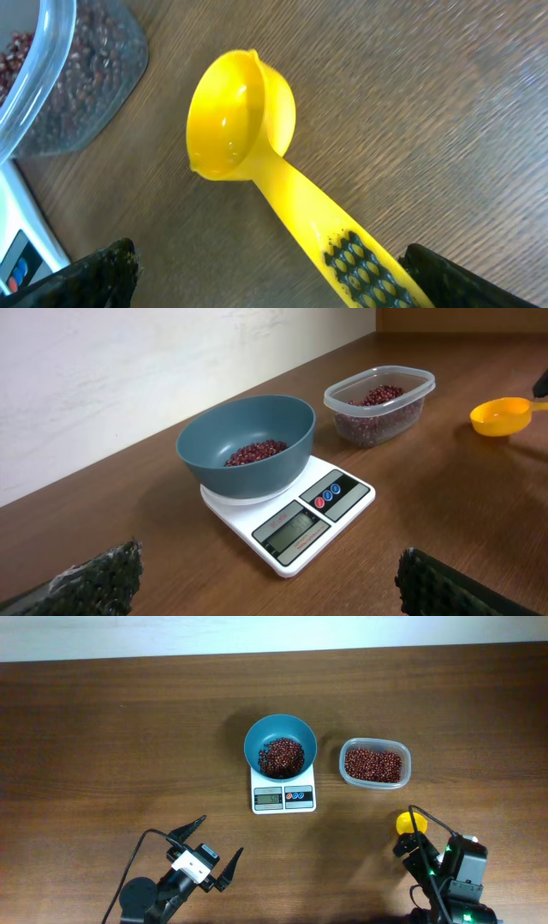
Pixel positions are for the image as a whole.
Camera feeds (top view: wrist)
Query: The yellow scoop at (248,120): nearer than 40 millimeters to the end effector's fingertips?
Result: No.
